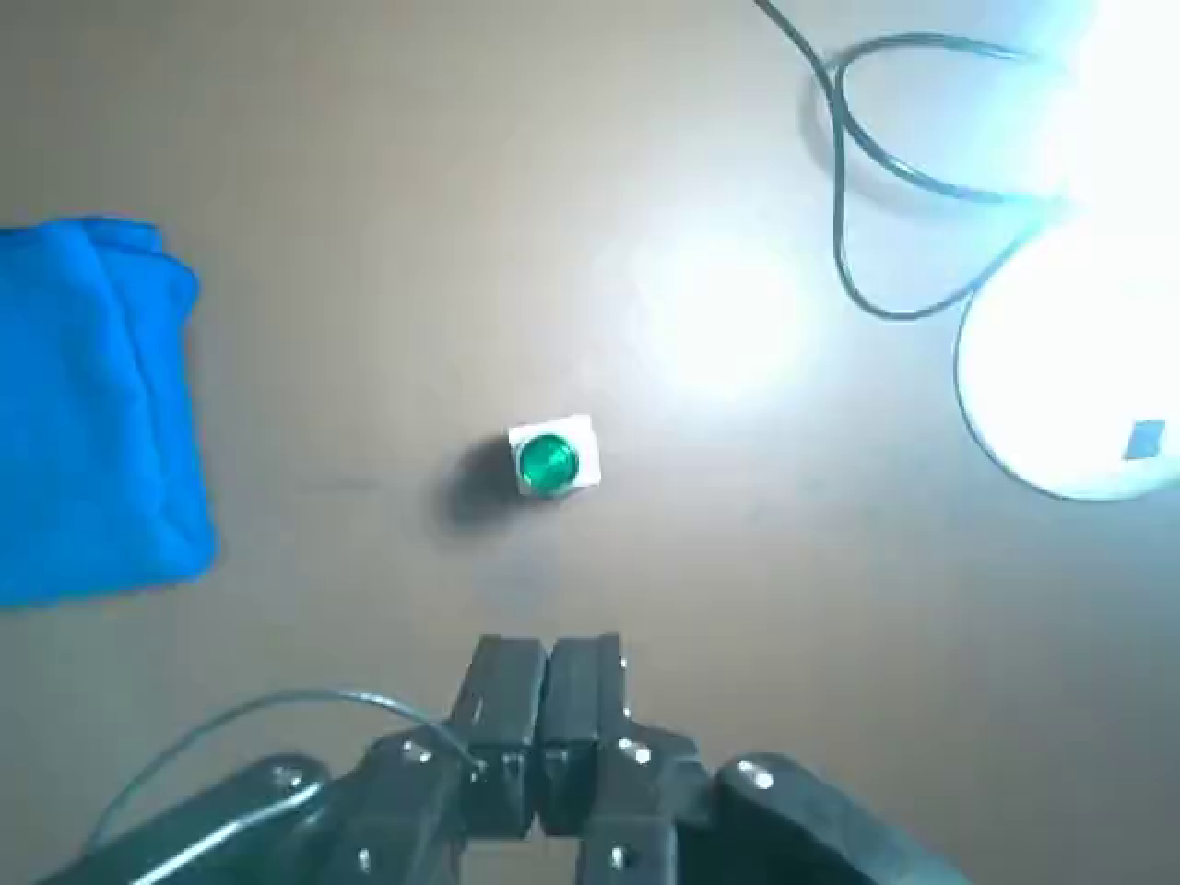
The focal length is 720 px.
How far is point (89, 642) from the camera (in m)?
0.37
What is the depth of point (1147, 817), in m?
0.38
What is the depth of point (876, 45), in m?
0.34
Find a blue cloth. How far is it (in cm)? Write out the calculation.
Location: (82, 406)
Opposite edges: (107, 218), (107, 592)
Size in pixels = 592 − 218 = 374 px
True size ≈ 17.9 cm
Depth = focal length × true size ÷ size in pixels = 720 × 17.9 ÷ 374 = 34.5 cm
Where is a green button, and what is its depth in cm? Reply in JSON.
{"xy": [548, 463], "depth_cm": 28.1}
